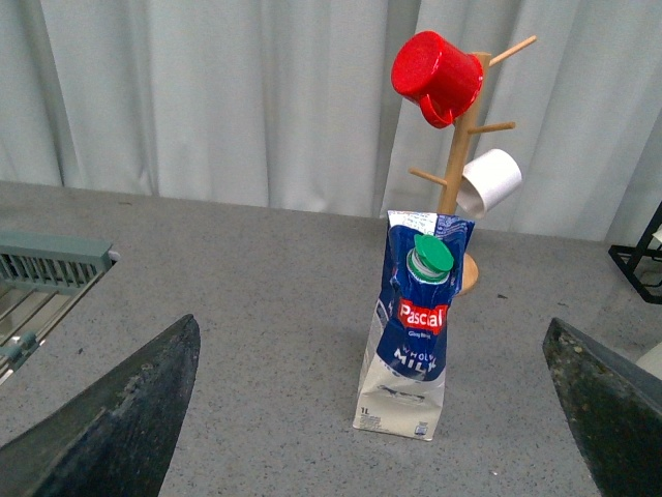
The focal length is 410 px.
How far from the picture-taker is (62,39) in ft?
1.99

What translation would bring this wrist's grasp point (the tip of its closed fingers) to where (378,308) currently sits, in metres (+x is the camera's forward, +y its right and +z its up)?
(0.276, 0.033, -0.030)

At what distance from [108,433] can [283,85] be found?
634 mm

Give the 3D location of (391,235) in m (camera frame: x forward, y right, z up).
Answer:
(0.306, 0.045, 0.014)

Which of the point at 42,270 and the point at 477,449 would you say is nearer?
the point at 477,449

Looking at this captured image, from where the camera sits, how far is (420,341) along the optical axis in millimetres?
286

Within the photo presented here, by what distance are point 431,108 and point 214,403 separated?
360 millimetres

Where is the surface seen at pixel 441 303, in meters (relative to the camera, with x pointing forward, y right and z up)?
(0.280, 0.075, -0.033)

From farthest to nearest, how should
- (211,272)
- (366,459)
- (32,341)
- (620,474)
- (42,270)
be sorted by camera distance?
(42,270), (211,272), (32,341), (366,459), (620,474)

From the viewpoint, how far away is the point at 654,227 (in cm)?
57.2

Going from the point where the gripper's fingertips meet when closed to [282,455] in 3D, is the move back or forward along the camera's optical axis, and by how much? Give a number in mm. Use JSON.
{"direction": "forward", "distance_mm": 257}

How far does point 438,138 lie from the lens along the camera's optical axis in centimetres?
62.1

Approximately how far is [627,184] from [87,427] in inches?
30.97

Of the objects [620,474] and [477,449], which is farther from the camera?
[477,449]

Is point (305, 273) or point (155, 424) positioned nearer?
point (155, 424)

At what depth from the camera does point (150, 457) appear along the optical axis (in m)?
0.08

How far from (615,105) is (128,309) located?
2.347 feet

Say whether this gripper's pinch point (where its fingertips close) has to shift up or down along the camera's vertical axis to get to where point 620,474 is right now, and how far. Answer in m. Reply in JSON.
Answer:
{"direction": "down", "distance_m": 0.023}

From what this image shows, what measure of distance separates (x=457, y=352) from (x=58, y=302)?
565 mm

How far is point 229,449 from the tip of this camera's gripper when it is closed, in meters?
0.32

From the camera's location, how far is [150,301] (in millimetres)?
515

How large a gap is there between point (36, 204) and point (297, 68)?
50.0cm

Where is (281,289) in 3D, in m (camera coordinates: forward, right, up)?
(0.549, -0.065, -0.045)

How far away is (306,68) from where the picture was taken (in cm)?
60.7

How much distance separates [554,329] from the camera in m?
0.10

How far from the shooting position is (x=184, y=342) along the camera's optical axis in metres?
0.09

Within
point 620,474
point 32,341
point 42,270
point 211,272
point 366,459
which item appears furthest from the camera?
point 42,270
